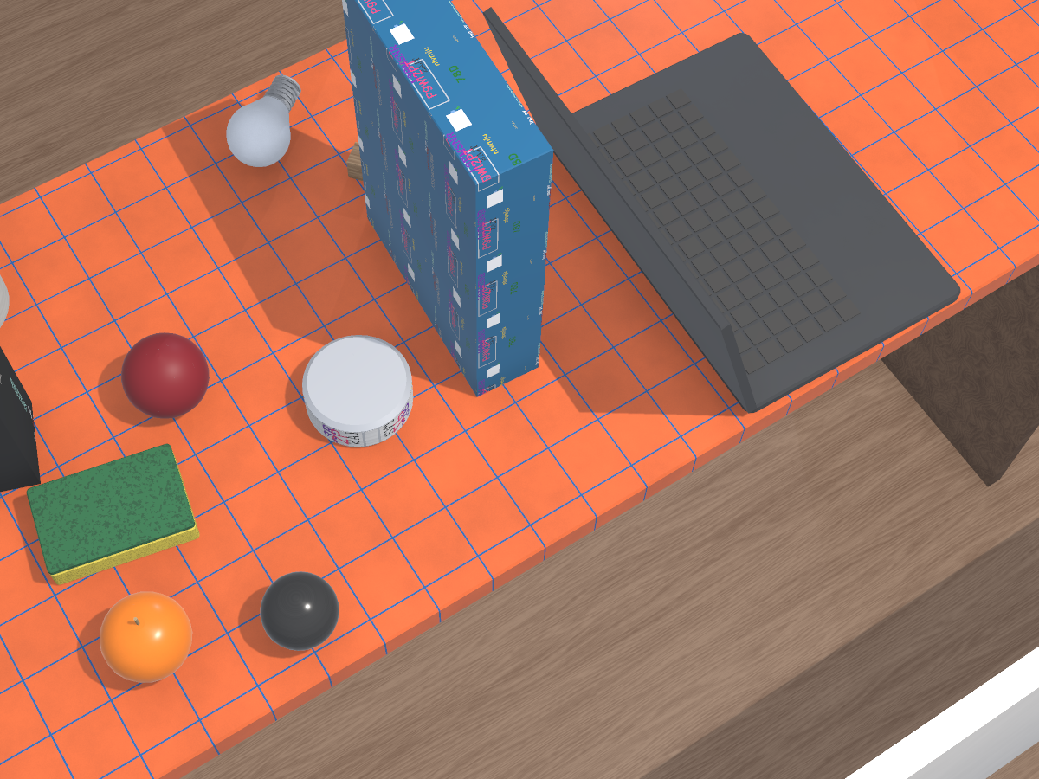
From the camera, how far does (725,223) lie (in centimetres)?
132.5

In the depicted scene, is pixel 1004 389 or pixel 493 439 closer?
pixel 493 439

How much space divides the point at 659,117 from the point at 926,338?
0.74 meters

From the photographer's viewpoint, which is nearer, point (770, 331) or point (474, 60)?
point (474, 60)

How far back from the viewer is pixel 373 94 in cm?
112.9

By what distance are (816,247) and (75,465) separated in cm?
62.3

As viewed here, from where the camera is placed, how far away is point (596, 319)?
4.248 ft

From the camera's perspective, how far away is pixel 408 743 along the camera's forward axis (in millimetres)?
1860

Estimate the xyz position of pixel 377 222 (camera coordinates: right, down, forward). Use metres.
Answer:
(-0.118, -0.138, 1.308)

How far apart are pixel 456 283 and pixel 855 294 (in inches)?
13.83

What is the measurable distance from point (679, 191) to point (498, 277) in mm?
286

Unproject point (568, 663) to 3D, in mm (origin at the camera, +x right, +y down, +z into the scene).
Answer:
(59, 330, 1908)

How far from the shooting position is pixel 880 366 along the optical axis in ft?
6.90

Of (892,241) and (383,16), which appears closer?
(383,16)

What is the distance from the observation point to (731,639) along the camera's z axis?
192.6cm

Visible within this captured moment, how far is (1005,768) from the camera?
6.107ft

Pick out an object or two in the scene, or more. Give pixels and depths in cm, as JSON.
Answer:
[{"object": "laptop", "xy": [742, 215], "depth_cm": 132.9}, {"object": "ball", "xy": [164, 376], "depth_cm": 119.3}]

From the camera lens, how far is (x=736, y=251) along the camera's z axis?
4.308 feet
